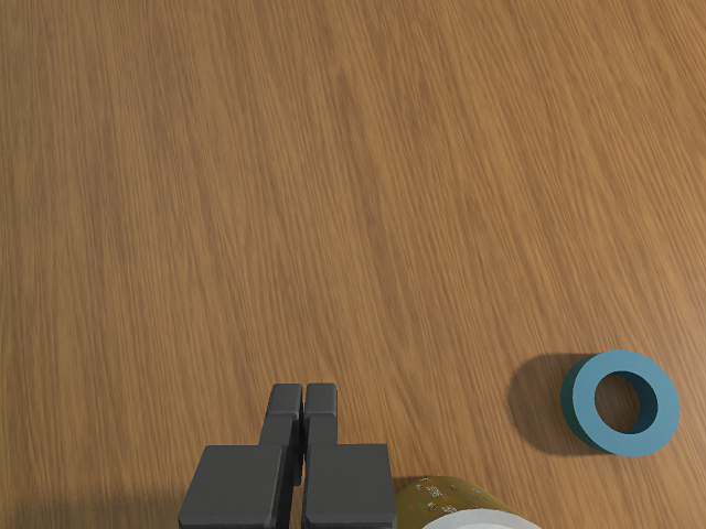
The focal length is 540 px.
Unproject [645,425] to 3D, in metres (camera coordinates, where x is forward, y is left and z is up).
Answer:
(0.284, -0.152, -0.084)

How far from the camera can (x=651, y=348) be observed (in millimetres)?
309

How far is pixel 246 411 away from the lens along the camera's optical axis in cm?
30.5

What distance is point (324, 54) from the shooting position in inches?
14.38

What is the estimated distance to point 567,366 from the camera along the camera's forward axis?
1.008 ft

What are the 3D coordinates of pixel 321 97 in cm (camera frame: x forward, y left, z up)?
(35.7, 2.1, 11.0)

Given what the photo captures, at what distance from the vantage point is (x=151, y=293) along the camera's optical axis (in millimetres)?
325

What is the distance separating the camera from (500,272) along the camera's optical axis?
12.70 inches

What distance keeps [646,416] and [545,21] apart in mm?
257

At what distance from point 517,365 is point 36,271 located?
29.4 cm

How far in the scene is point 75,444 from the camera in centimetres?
30.3

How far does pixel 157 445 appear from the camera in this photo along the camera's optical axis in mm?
302

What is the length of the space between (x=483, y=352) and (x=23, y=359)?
0.27 metres

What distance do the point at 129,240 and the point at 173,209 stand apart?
0.03m

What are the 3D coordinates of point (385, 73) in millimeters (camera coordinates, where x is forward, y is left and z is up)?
(360, -21, 127)

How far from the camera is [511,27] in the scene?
367 mm

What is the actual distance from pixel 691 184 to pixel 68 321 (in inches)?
15.16

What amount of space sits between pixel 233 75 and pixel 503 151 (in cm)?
18.5
